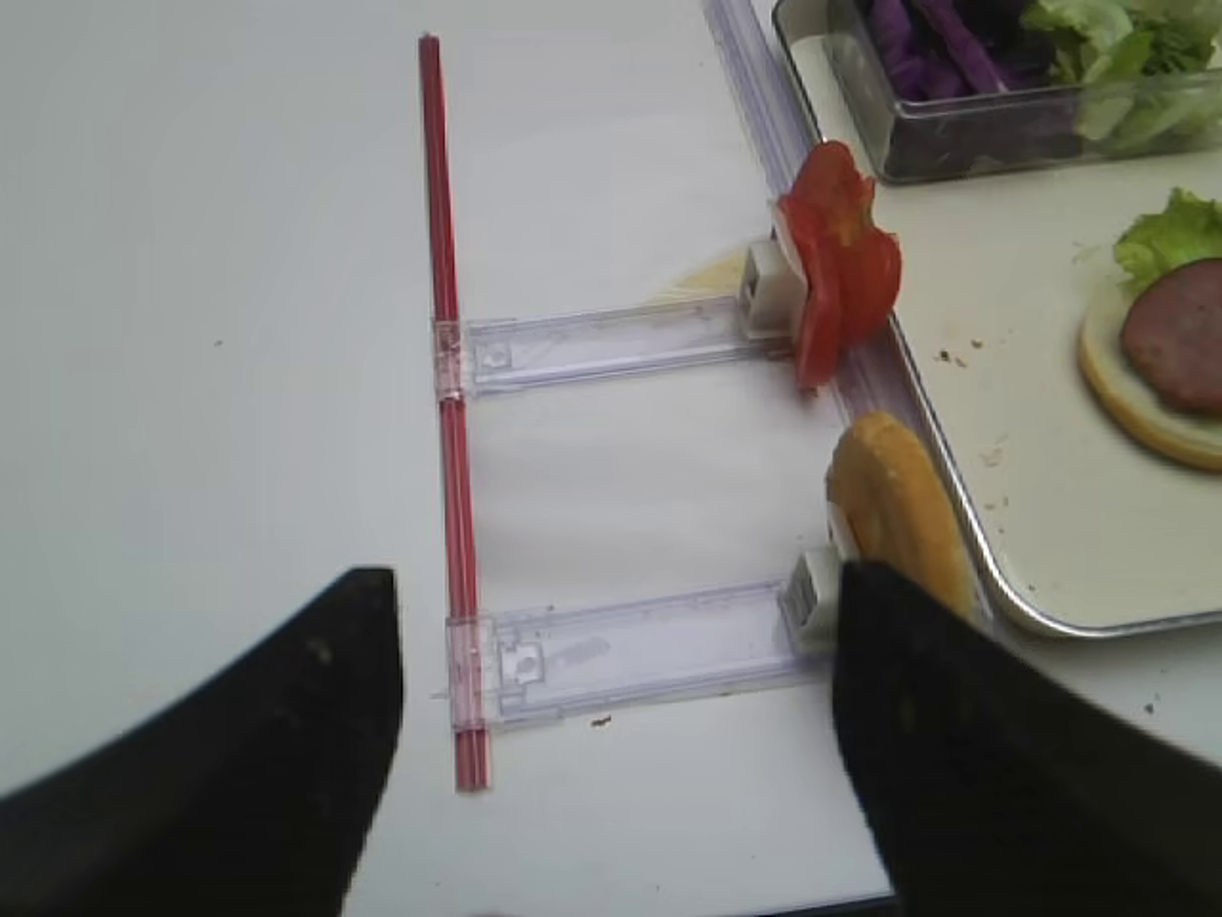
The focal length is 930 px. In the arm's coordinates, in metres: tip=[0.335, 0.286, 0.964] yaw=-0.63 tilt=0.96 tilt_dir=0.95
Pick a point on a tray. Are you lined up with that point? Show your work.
Tray: at (1093, 533)
Going straight down, the gripper lands at: (615, 863)
Gap right in the image: about 0.169 m
Gap up in the image: about 0.103 m
Image right, in the arm's axes = (cos(yaw), sin(yaw)) = (cos(-0.63), sin(-0.63)) = (0.808, -0.589)
Image up, in the arm's axes = (-sin(yaw), cos(yaw)) = (0.589, 0.808)
Move = gap right * image right + gap up * image up = 0.169 * (0.808, -0.589) + 0.103 * (0.589, 0.808) = (0.197, -0.016) m
New position = tip + move = (0.335, 0.286) + (0.197, -0.016) = (0.532, 0.270) m
Length of the move = sqrt(0.197^2 + (-0.016)^2) = 0.198 m
Lined up (within 0.02 m)? 0.198 >= 0.02, so no
